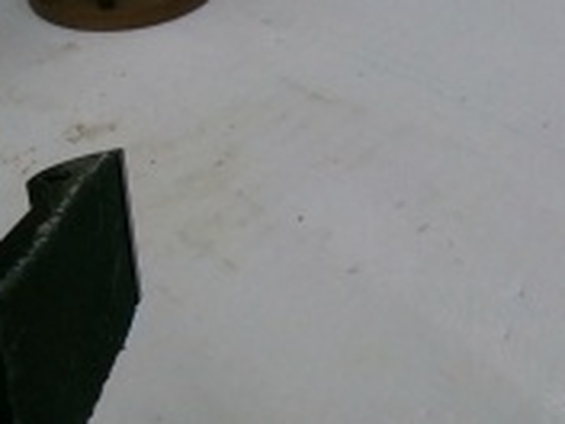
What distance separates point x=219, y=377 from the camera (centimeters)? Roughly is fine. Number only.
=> 21
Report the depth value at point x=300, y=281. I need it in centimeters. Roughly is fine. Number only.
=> 23
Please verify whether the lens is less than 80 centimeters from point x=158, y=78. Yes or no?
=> yes
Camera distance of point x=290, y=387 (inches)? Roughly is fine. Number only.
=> 8
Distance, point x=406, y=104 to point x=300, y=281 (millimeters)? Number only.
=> 114
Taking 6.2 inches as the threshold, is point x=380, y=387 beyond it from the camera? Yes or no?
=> yes
